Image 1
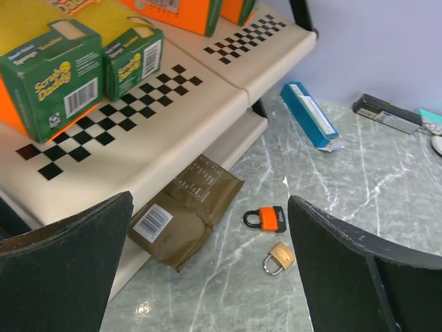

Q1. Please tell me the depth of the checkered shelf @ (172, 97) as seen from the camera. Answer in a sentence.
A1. The checkered shelf @ (172, 97) lies at roughly 274 mm from the camera.

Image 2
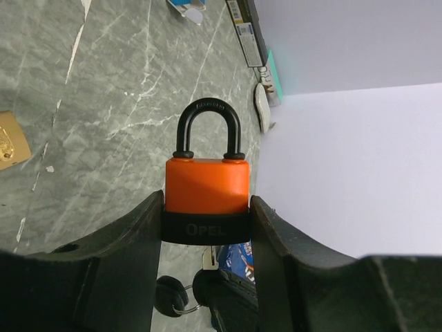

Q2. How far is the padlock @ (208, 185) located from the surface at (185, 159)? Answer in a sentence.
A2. Between the padlock @ (208, 185) and the surface at (185, 159), the distance is 17 mm.

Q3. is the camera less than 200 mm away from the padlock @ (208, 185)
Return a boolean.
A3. True

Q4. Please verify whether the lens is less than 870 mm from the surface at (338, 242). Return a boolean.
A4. True

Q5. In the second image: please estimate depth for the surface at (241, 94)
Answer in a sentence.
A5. In camera coordinates, the surface at (241, 94) has a depth of 655 mm.

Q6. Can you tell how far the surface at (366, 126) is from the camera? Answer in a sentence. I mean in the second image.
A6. The camera sees the surface at (366, 126) at a depth of 741 mm.

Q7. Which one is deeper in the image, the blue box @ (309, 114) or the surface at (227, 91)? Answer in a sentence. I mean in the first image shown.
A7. Comparing how far the surface at (227, 91) and the blue box @ (309, 114) are from the camera, the farther is the blue box @ (309, 114).

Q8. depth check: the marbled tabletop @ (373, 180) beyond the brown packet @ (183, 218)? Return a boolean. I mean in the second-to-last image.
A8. True

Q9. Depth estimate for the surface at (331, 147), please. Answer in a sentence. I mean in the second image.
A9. The surface at (331, 147) appears at a camera distance of 762 mm.

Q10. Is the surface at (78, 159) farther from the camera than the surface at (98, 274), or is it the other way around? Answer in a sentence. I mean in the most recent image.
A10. Looking at the surface at (78, 159) and the surface at (98, 274), the one further back is the surface at (78, 159).

